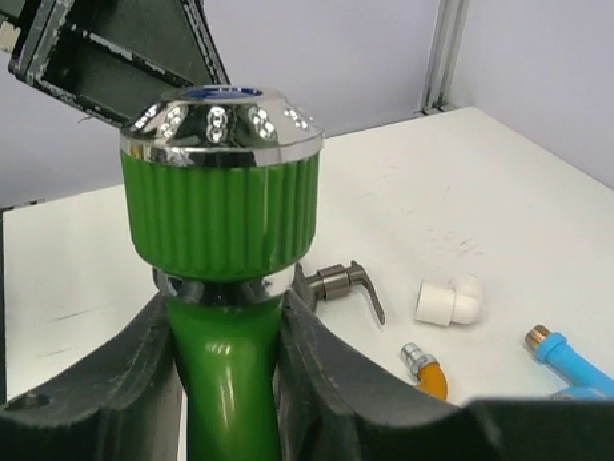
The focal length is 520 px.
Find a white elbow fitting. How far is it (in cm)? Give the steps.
Pixel: (448, 304)
Edge pixels: (417, 301), (482, 301)
Apparent size = 482 - 417 = 65 px
Physical size: about 5.6 cm
Distance from the camera = focal length * physical size / apparent size = 520 * 5.6 / 65 = 44.8 cm
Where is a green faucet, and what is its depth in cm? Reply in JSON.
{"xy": [220, 160], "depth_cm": 8.6}
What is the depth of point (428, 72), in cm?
82.4
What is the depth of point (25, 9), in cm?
17.3
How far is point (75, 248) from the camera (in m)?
0.58
